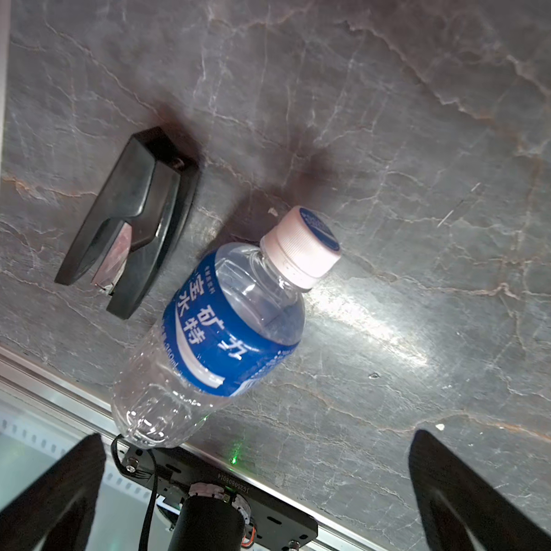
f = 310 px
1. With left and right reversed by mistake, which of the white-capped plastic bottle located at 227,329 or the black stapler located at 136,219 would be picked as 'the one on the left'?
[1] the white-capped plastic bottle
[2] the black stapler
1
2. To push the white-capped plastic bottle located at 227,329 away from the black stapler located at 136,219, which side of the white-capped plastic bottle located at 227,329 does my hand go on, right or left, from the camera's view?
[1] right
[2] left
2
